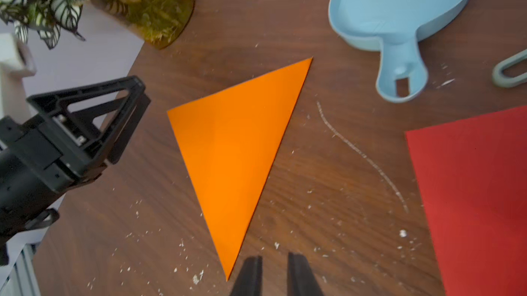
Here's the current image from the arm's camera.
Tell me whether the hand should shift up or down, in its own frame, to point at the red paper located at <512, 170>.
down
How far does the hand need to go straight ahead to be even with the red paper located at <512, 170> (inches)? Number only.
3.6
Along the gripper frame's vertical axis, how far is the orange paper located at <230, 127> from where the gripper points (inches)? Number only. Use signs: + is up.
-3.0
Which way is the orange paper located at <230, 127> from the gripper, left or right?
left
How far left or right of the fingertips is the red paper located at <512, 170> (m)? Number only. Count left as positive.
-0.182
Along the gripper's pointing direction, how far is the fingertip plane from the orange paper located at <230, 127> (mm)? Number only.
267
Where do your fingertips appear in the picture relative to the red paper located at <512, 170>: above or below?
below
